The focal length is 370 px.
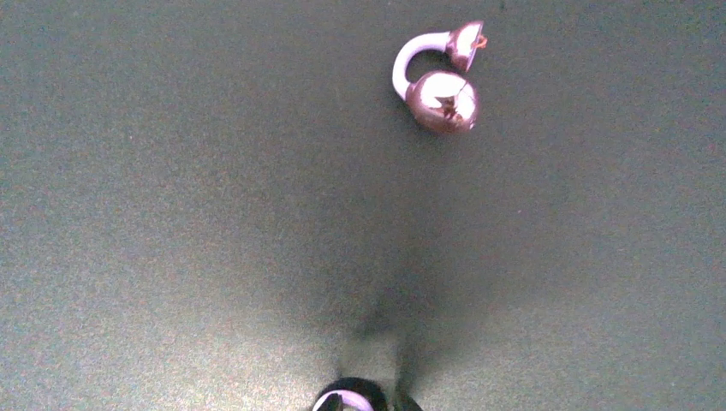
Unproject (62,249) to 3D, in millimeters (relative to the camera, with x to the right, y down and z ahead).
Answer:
(-86, 13, 107)

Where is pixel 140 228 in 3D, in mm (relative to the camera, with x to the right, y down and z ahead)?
(-63, 6, 107)

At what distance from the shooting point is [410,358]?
112 mm

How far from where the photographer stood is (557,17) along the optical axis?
0.105m

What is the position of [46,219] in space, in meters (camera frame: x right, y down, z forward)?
(-0.090, 0.004, 0.106)

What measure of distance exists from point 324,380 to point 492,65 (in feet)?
0.345

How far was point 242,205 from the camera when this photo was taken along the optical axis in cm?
10.7

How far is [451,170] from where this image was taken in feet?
0.353

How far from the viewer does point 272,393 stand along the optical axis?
0.112 m

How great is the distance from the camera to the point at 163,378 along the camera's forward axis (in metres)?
0.111

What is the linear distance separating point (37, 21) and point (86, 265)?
0.069 metres

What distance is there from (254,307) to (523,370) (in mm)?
84

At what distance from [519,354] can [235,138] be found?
0.349ft

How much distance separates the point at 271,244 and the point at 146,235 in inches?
1.43

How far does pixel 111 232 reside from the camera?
10.7 centimetres

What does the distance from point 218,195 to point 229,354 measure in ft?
0.157

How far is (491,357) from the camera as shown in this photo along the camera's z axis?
0.112m

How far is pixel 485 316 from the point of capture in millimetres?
111
